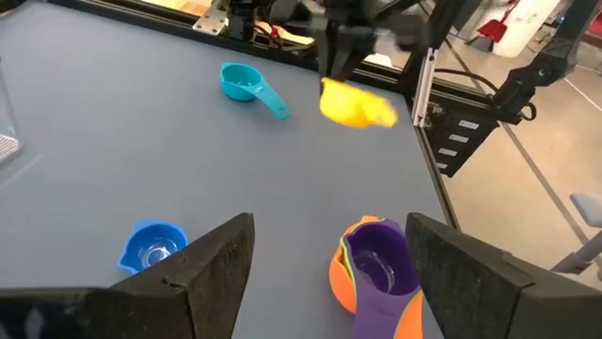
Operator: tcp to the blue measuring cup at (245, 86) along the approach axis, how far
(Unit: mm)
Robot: It's 381 millimeters.
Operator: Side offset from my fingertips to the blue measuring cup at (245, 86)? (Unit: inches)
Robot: Should be 3.9 inches to the left.
